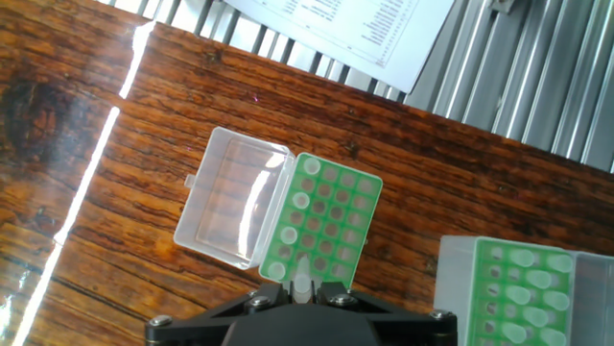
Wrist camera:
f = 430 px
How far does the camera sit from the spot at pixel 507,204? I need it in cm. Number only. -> 54.4
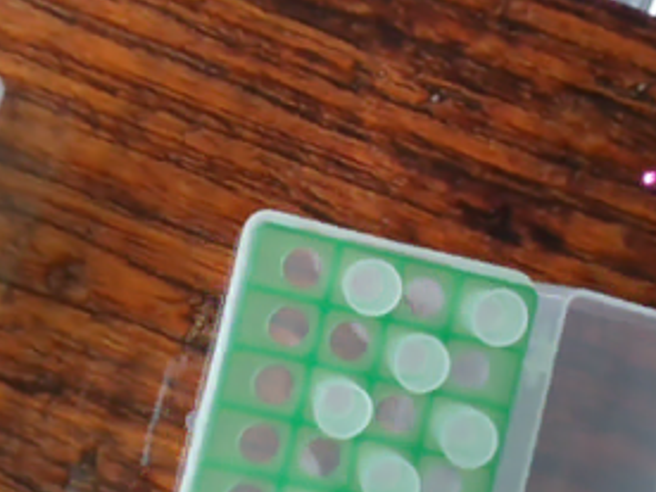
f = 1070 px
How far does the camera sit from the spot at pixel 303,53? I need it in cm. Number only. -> 43.4
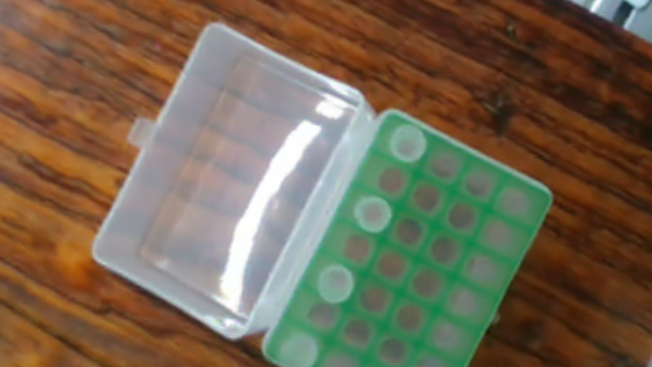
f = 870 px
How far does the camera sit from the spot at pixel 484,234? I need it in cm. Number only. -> 38.2
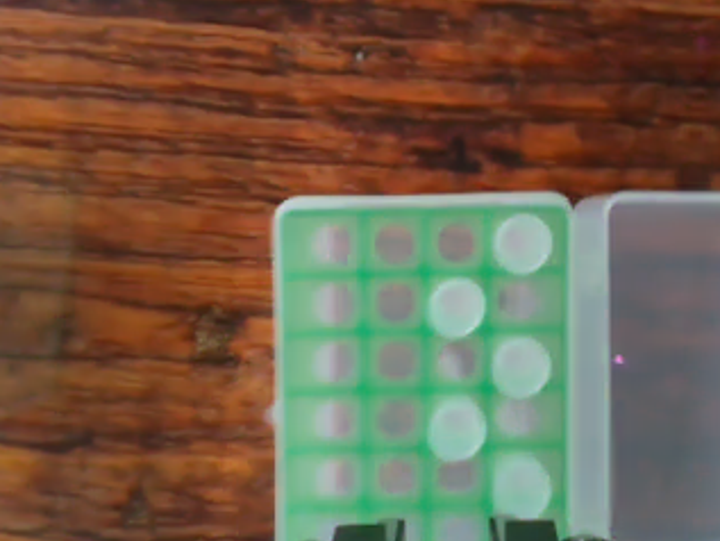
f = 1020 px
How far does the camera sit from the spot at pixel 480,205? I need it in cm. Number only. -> 28.2
